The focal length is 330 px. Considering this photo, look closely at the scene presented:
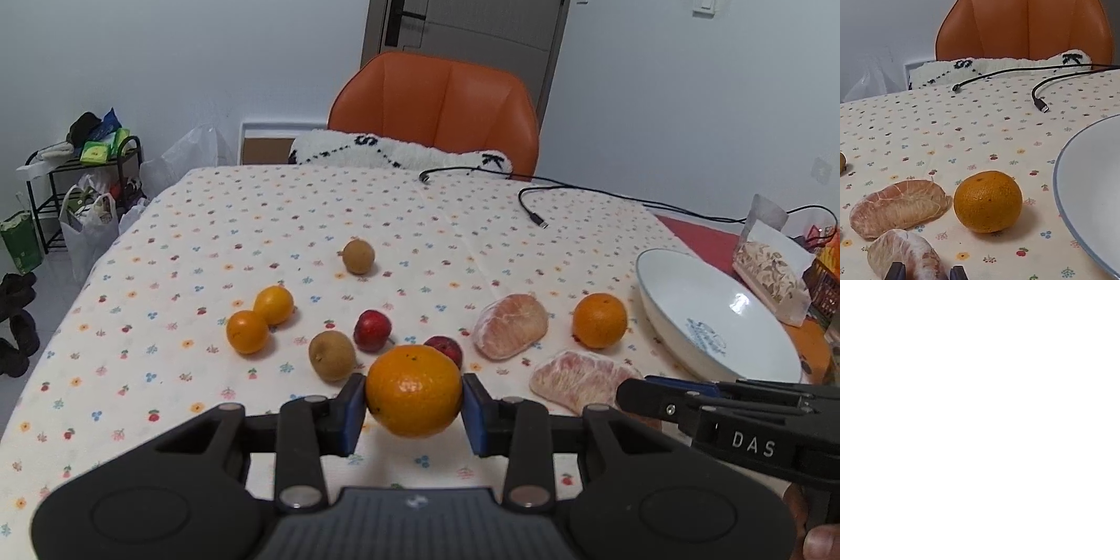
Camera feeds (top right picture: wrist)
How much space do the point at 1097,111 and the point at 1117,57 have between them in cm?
148.0

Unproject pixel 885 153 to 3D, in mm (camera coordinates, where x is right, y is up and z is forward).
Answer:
(-100, -13, 344)

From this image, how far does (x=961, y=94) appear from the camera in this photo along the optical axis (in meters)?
0.48

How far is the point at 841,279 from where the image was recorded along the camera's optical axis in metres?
0.19

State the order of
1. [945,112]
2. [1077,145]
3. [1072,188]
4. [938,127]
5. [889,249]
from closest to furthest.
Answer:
[889,249]
[1072,188]
[1077,145]
[938,127]
[945,112]

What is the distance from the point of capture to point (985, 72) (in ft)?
2.66

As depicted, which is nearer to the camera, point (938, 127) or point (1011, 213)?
point (1011, 213)

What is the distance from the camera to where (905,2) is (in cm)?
161.2

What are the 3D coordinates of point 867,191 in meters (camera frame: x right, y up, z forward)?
(-0.100, -0.045, 0.283)

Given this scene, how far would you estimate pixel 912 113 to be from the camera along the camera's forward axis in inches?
17.42

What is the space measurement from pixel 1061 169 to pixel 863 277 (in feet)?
0.47

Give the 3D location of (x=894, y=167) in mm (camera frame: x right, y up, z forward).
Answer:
(-82, -26, 314)

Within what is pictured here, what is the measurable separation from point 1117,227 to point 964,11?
32.12 inches

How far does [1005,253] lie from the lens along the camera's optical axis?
196 mm

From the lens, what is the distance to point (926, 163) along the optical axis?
0.31m

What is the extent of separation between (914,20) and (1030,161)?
155.6 cm

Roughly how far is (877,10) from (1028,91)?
4.816 ft

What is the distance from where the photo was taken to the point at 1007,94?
1.469 feet

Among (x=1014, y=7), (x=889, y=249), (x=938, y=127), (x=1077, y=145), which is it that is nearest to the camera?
(x=889, y=249)

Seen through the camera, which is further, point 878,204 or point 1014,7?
point 1014,7

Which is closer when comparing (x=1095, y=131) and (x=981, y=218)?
(x=981, y=218)

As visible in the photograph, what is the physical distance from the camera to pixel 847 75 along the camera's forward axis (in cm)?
181.0

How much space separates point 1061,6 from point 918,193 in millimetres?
715
